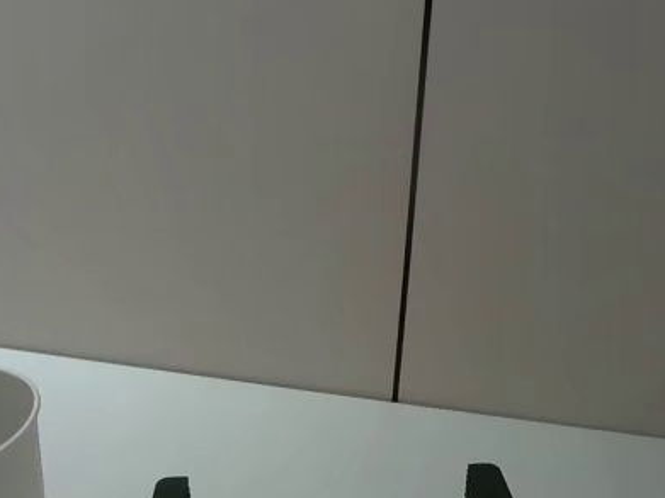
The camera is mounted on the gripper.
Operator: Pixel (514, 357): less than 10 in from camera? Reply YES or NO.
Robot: NO.
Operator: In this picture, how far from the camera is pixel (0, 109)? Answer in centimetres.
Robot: Around 46.8 cm.
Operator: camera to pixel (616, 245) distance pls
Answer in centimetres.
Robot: Around 42.6 cm.
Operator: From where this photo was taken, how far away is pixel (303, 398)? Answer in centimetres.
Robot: Around 50.7 cm.
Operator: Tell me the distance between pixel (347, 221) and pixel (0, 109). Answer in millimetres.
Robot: Around 256 mm.
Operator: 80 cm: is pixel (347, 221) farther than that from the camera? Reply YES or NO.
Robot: NO.
